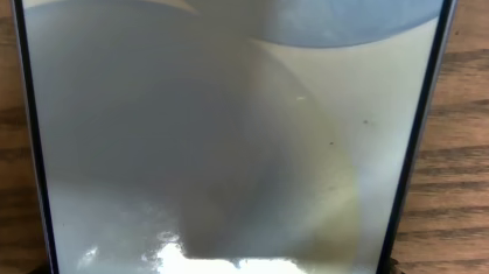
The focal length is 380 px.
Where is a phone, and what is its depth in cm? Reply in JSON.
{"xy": [230, 60], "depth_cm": 6.6}
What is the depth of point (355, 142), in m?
0.072
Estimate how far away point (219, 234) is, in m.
0.079
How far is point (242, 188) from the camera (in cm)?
7.5
